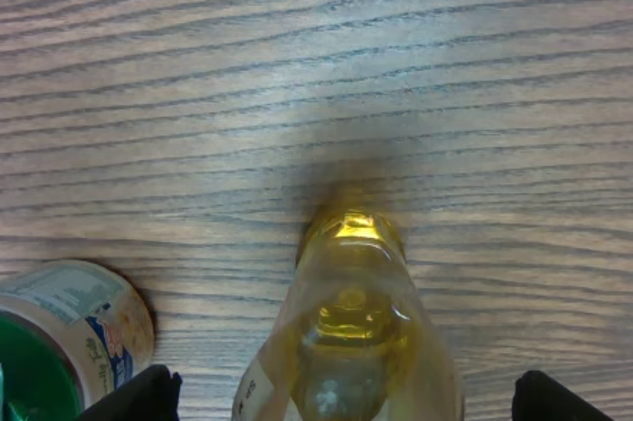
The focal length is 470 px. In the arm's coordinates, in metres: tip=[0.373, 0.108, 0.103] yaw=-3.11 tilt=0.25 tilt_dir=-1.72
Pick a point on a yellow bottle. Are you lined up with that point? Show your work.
Yellow bottle: at (348, 417)
Going straight down, the gripper lands at: (347, 256)
Offset right in the picture ≈ -0.002 m
Offset up in the picture ≈ 0.012 m (as if seen from straight overhead; perspective puts the point's pixel below the landing spot)
Picture right, in the arm's axes = (cos(yaw), sin(yaw)) = (cos(-3.11), sin(-3.11)) = (-1.000, -0.032)
Picture up, in the arm's axes = (-sin(yaw), cos(yaw)) = (0.032, -1.000)
Move = offset right · picture right + offset up · picture up = -0.002 · (-1.000, -0.032) + 0.012 · (0.032, -1.000) = (0.002, -0.012) m
Goal = tip + move = (0.373, 0.108) + (0.002, -0.012) = (0.375, 0.096) m
Distance to move = √(0.002² + (-0.012)²) = 0.012 m
Lined up (within 0.02 m)? 0.012 < 0.02, so yes
